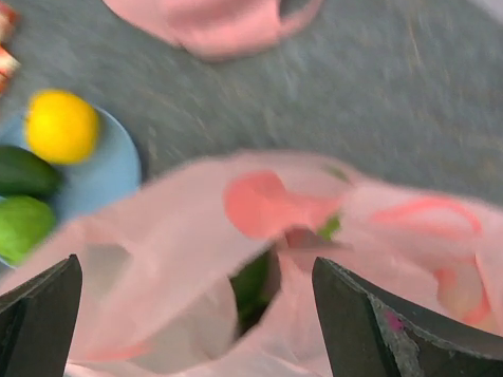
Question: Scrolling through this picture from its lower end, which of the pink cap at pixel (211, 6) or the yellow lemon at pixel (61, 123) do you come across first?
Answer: The yellow lemon.

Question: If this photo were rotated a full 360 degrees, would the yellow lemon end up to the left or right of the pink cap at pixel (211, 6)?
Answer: Left.

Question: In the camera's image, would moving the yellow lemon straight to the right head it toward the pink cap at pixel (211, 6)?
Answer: Yes.

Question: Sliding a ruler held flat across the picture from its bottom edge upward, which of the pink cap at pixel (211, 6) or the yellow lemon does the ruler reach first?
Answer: The yellow lemon.

